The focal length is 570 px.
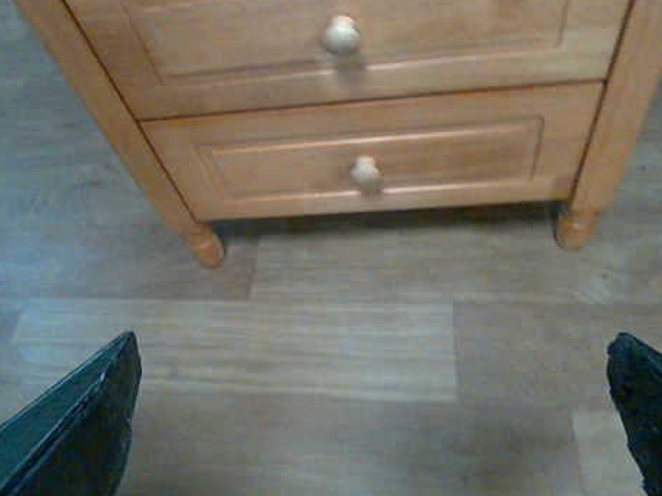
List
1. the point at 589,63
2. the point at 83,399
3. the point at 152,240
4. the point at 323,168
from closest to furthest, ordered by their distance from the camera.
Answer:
the point at 83,399 → the point at 589,63 → the point at 323,168 → the point at 152,240

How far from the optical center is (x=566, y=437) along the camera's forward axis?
20.88 inches

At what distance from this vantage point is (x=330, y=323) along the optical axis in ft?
2.066

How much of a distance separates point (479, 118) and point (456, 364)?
0.841ft

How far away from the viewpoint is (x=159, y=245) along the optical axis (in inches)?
28.57

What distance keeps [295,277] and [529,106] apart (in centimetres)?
33.3

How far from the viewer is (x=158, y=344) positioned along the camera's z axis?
25.55 inches

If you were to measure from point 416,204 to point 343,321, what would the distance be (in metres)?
0.158

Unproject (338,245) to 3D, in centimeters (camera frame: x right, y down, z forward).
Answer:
(0.9, -0.3, 68.1)

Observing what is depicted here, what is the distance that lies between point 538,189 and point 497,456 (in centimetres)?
24.6

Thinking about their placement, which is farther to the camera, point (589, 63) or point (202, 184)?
point (202, 184)

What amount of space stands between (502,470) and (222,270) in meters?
0.372

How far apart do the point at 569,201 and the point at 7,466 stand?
56.4cm

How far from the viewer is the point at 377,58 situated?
0.401 m

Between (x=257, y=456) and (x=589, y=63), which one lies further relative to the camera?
(x=257, y=456)

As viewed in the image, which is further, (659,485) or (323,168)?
(323,168)

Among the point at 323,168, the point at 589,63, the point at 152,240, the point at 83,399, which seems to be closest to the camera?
the point at 83,399

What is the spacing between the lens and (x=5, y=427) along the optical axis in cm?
7.4

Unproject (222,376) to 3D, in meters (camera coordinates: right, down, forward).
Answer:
(-0.116, 0.137, 0.614)

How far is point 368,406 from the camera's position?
0.570 metres

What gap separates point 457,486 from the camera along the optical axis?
1.709 feet

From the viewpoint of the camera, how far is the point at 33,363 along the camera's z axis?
66.7 cm

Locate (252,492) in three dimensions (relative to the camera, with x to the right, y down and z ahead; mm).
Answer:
(-74, 230, 545)
